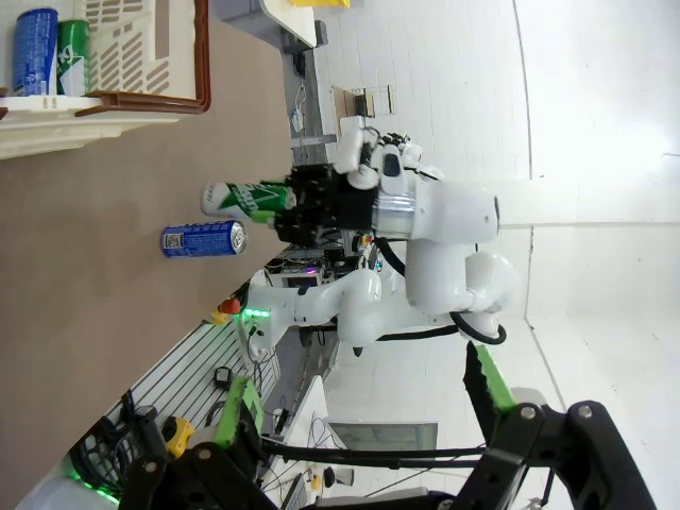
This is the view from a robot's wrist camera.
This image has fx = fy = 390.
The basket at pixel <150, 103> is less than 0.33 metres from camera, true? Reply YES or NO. YES
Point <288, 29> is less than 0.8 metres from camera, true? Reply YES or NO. NO
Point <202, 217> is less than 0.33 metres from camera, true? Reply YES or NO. NO
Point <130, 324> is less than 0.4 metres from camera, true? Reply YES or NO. NO
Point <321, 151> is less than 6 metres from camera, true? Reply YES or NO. YES
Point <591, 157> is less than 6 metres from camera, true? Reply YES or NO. YES
